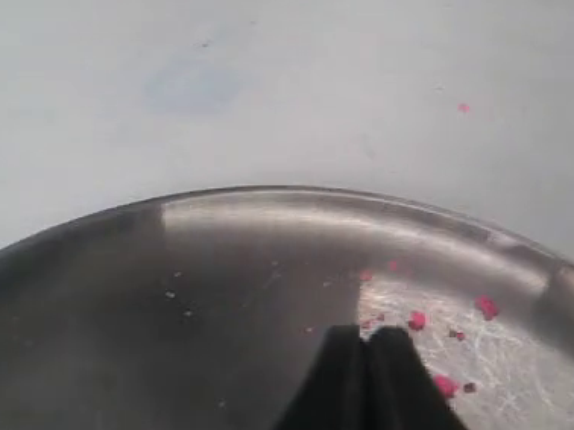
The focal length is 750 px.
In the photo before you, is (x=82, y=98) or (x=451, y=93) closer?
(x=82, y=98)

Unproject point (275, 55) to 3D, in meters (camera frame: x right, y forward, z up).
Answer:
(-0.006, 0.401, 0.086)

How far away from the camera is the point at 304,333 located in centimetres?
24.2

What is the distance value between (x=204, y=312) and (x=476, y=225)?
102 millimetres

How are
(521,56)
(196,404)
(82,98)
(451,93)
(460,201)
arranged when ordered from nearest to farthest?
(196,404), (460,201), (82,98), (451,93), (521,56)

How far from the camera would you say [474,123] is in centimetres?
36.9

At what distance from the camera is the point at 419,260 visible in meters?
0.267

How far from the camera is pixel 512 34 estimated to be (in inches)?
18.33

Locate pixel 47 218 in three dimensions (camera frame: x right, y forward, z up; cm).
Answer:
(-8.4, 27.7, -0.1)

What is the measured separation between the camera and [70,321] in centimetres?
23.1

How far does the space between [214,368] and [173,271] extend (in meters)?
0.040

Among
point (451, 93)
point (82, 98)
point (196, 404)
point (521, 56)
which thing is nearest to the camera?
point (196, 404)

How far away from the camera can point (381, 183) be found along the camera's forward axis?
0.318m

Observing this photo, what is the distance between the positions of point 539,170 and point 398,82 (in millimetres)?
94

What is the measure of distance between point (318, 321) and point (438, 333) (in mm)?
40

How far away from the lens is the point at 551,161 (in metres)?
0.348

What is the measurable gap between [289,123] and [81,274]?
0.141 m

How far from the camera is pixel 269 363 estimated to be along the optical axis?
231 millimetres

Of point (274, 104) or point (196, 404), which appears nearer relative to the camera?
point (196, 404)

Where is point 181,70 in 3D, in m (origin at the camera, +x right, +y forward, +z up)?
(-0.052, 0.375, 0.072)

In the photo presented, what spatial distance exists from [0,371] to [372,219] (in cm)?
12.9

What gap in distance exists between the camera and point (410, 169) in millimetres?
329

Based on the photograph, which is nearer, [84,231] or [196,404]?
[196,404]
